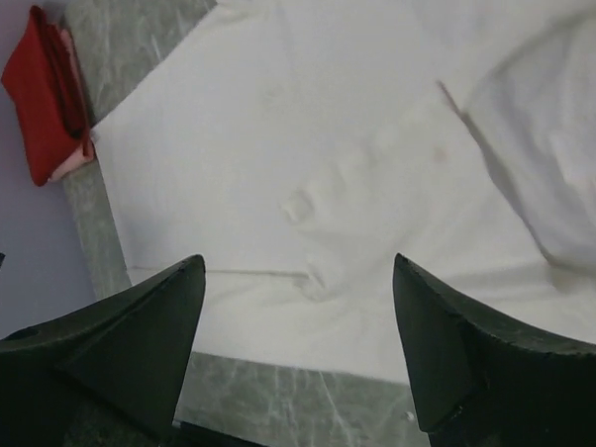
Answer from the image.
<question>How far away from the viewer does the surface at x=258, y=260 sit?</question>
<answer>0.426m</answer>
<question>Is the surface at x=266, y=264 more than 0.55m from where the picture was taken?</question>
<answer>No</answer>
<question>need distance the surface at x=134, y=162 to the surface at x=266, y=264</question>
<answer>0.292m</answer>
